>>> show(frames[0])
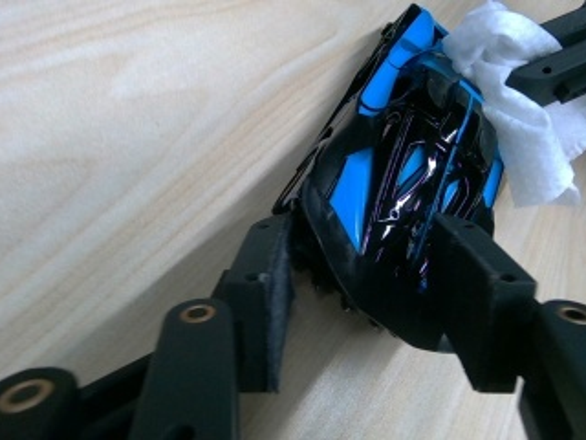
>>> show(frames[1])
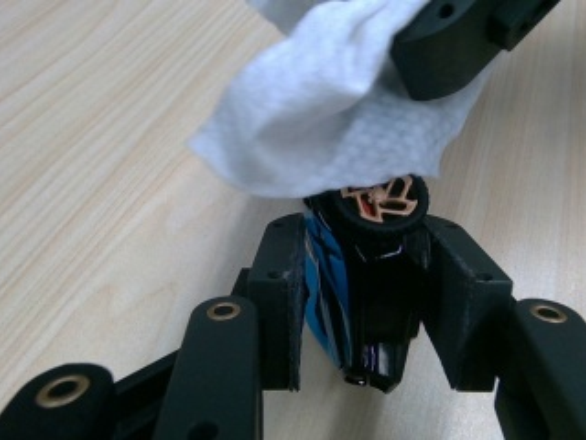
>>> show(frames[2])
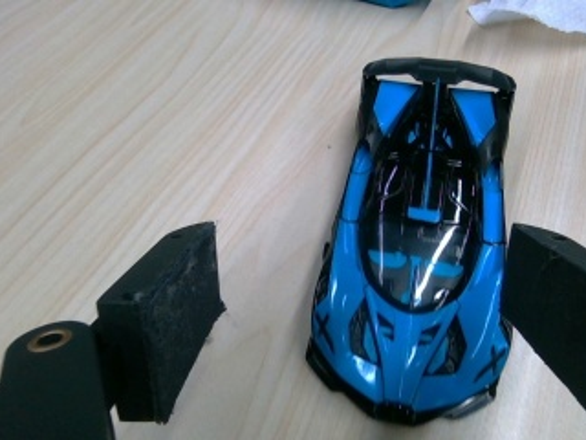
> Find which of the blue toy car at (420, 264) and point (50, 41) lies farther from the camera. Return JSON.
{"estimate": "point (50, 41)"}
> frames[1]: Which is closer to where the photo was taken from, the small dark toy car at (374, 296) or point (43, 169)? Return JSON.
{"estimate": "small dark toy car at (374, 296)"}
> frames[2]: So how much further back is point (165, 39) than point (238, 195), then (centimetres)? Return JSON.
{"estimate_cm": 7.4}
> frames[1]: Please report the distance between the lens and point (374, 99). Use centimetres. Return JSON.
{"estimate_cm": 10.3}
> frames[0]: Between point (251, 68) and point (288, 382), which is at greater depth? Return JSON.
{"estimate": "point (251, 68)"}
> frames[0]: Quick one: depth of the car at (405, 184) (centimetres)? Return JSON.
{"estimate_cm": 9.7}
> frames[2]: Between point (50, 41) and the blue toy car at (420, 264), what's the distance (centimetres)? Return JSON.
{"estimate_cm": 28.6}
